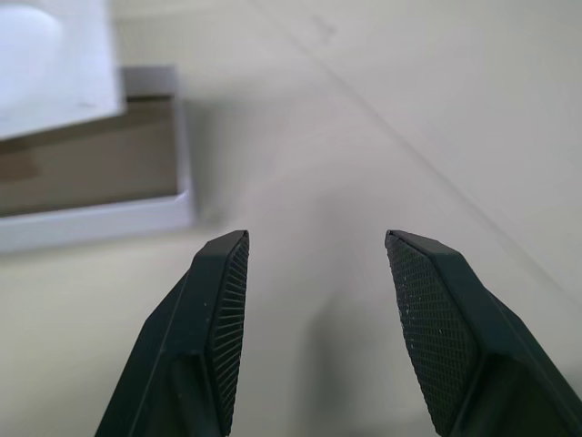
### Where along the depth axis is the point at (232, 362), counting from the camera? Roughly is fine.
7 centimeters.

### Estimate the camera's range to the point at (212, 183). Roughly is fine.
18 centimeters.

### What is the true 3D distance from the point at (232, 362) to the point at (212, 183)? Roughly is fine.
12 centimeters.

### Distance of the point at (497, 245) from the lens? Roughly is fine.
18 centimeters.

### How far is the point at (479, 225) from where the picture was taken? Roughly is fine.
19 centimeters.

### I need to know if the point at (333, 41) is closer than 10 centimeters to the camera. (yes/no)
No.

